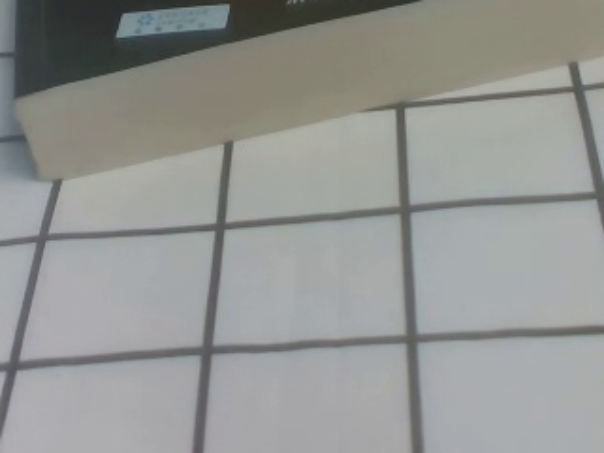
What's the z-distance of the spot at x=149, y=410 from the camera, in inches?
I'd estimate 10.3 inches.
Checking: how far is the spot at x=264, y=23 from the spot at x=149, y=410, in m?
About 0.104 meters apart.
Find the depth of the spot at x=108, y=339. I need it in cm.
27.6 centimeters or so.
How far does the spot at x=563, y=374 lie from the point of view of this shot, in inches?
Somewhere near 9.7 inches.
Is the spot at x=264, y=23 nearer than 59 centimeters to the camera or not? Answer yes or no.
Yes.
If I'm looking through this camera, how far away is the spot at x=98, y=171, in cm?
It's about 31.5 centimeters away.
